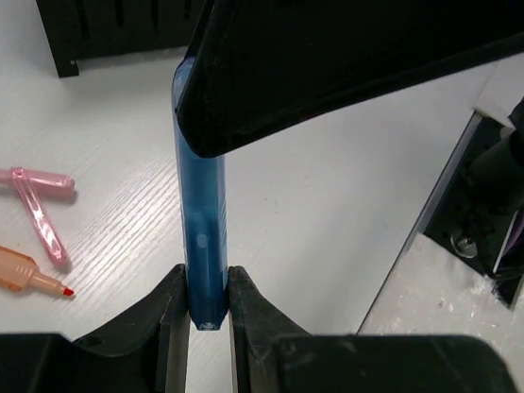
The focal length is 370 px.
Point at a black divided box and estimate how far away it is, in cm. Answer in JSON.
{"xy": [84, 28], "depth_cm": 31.5}
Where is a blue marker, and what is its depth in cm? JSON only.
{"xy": [199, 175], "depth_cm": 10.8}
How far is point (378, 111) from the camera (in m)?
0.41
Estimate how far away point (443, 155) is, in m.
0.40
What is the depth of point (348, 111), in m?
0.40
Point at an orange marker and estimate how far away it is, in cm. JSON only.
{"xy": [5, 266], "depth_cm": 26.5}
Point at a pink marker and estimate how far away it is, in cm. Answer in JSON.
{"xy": [55, 184], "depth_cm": 29.1}
